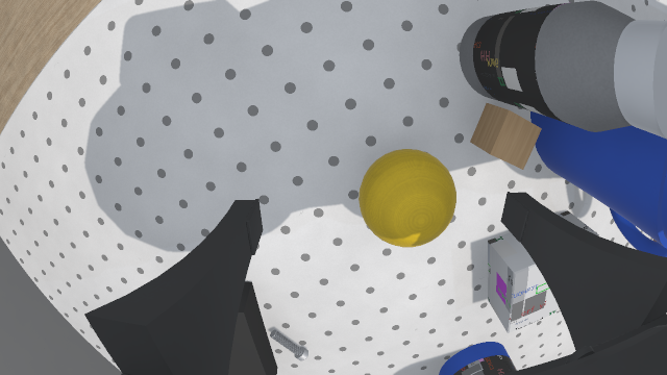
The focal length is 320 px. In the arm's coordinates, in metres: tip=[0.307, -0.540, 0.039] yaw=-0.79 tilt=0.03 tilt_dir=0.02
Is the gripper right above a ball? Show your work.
Ball: pixel (408, 198)
Going straight down, the gripper lands at: (382, 193)
Gap right in the image ≈ 0.008 m
Gap up in the image ≈ 0.000 m
Image right, in the arm's axes = (cos(yaw), sin(yaw)) = (cos(-0.79), sin(-0.79)) = (0.704, -0.710)
Image up, in the arm's axes = (-sin(yaw), cos(yaw)) = (0.710, 0.704)
Move = gap right × image right + gap up × image up = 0.008 × (0.704, -0.710) + 0.000 × (0.710, 0.704) = (0.006, -0.006) m
Goal = tip + move = (0.307, -0.540) + (0.006, -0.006) = (0.313, -0.546) m
Length of the move = √(0.006² + (-0.006)²) = 0.008 m
Lined up (within 0.02 m)? 0.008 < 0.02, so yes
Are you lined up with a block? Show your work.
Block: pixel (505, 135)
Going straight down, the gripper lands at: (382, 193)
Gap right in the image ≈ 0.059 m
Gap up in the image ≈ 0.019 m
Image right, in the arm's axes = (cos(yaw), sin(yaw)) = (cos(-0.79), sin(-0.79)) = (0.704, -0.710)
Image up, in the arm's axes = (-sin(yaw), cos(yaw)) = (0.710, 0.704)
Move = gap right × image right + gap up × image up = 0.059 × (0.704, -0.710) + 0.019 × (0.710, 0.704) = (0.055, -0.029) m
Goal = tip + move = (0.307, -0.540) + (0.055, -0.029) = (0.362, -0.569) m
Length of the move = √(0.055² + (-0.029)²) = 0.062 m
Lined up (within 0.02 m)? 0.062 ≥ 0.02, so no
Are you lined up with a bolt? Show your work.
Bolt: pixel (290, 345)
Going straight down, the gripper lands at: (382, 193)
Gap right in the image ≈ -0.049 m
Gap up in the image ≈ -0.119 m
Image right, in the arm's axes = (cos(yaw), sin(yaw)) = (cos(-0.79), sin(-0.79)) = (0.704, -0.710)
Image up, in the arm's axes = (-sin(yaw), cos(yaw)) = (0.710, 0.704)
Move = gap right × image right + gap up × image up = -0.049 × (0.704, -0.710) + (-0.119) × (0.710, 0.704) = (-0.119, -0.049) m
Goal = tip + move = (0.307, -0.540) + (-0.119, -0.049) = (0.188, -0.589) m
Length of the move = √((-0.119)² + (-0.049)²) = 0.129 m
Lined up (within 0.02 m)? 0.129 ≥ 0.02, so no
